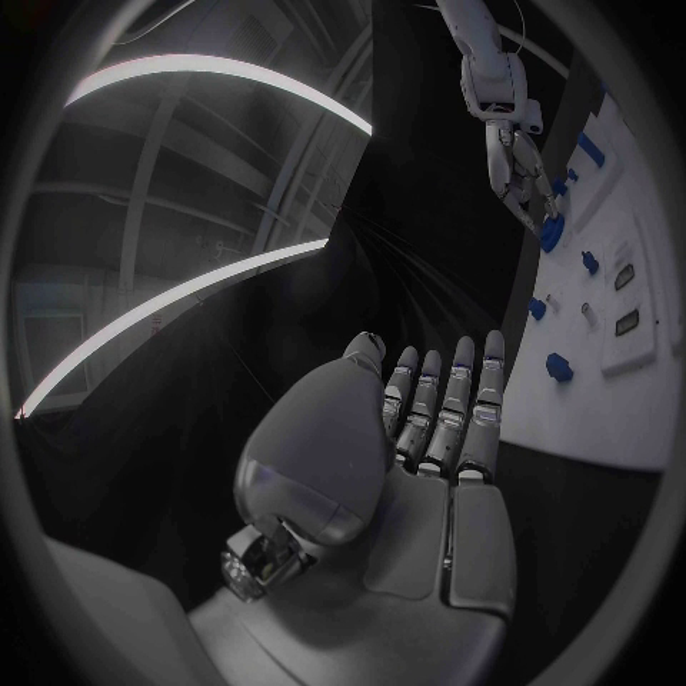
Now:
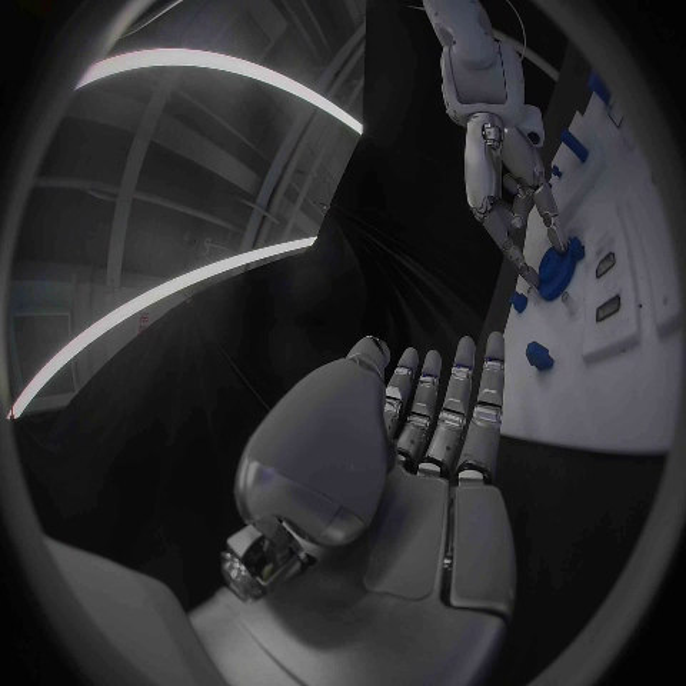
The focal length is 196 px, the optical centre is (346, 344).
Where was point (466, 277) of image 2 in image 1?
[479, 278]
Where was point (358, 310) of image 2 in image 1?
[370, 312]
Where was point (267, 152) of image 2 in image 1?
[278, 155]
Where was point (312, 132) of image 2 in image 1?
[321, 134]
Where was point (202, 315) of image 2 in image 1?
[215, 318]
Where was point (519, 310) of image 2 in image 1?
[537, 318]
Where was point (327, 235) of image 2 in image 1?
[339, 236]
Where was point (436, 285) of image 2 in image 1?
[449, 286]
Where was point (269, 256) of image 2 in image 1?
[280, 259]
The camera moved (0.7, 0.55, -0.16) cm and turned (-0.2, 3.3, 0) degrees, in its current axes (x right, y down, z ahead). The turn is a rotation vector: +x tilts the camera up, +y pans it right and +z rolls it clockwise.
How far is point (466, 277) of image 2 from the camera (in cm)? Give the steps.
Same point in image 1: (479, 278)
Lens distortion: too large to triangulate
Depth by eye ≈ 111.4 cm
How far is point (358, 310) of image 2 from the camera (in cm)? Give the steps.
Same point in image 1: (370, 312)
Lens distortion: too large to triangulate
Depth by eye ≈ 120.7 cm
